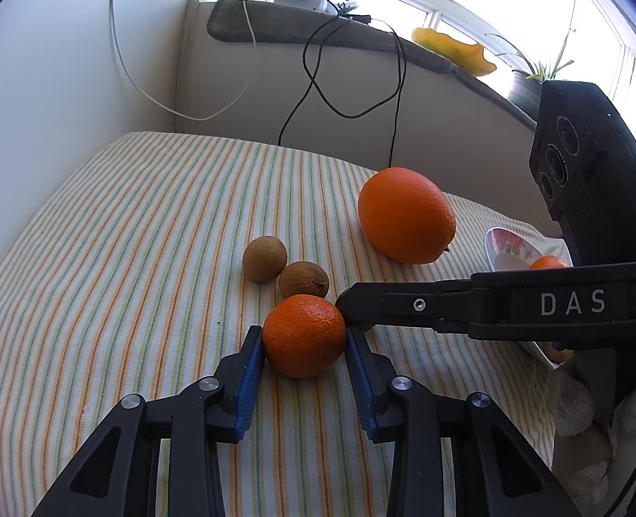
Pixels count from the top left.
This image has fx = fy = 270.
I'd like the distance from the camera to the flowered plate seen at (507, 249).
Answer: That's 0.230 m.
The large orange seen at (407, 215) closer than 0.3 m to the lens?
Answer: yes
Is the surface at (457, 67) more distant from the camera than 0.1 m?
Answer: yes
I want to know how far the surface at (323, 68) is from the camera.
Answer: About 0.352 m from the camera.
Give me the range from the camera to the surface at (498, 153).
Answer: It's 0.463 m away.
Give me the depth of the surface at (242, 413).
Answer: About 0.070 m.
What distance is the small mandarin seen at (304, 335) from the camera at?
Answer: Estimated at 0.103 m.
